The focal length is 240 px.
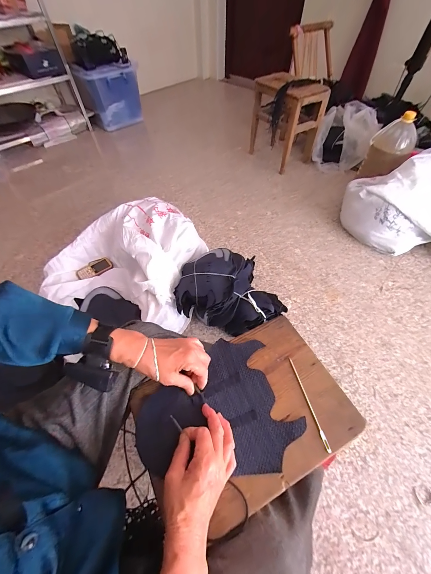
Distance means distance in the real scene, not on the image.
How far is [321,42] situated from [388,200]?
3.924ft

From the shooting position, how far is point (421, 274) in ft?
3.528

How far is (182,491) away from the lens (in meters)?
0.282

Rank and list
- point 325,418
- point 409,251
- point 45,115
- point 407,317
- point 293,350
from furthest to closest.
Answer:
point 45,115
point 409,251
point 407,317
point 293,350
point 325,418

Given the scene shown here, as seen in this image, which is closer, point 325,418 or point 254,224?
point 325,418

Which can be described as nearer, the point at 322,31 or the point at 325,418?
the point at 325,418

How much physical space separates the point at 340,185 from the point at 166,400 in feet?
5.073

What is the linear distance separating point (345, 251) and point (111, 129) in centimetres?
185.5

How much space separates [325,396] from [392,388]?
595 millimetres

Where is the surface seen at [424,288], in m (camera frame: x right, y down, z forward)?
(0.914, 0.005, 1.035)

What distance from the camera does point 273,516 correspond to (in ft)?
1.080

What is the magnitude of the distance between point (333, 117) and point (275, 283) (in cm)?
116.6

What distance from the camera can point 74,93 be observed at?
1.833 meters

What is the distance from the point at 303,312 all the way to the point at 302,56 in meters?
1.603

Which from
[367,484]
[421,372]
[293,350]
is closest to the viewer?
[293,350]

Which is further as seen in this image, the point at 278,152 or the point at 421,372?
the point at 278,152

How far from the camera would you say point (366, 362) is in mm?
851

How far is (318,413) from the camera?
0.389 metres

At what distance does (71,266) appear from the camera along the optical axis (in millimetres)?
894

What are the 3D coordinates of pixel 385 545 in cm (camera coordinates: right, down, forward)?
(42.1, 64.1, 58.6)

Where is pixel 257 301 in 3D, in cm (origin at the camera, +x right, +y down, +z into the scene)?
(15.9, 5.7, 90.2)

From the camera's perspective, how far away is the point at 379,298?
1.003 meters

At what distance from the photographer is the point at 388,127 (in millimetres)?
1166
